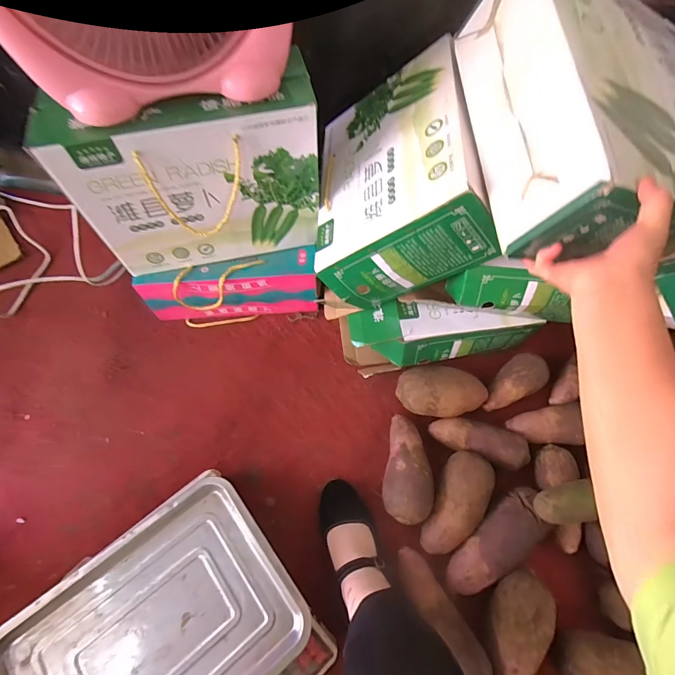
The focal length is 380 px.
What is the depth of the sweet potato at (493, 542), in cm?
59.8
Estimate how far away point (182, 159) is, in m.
0.540
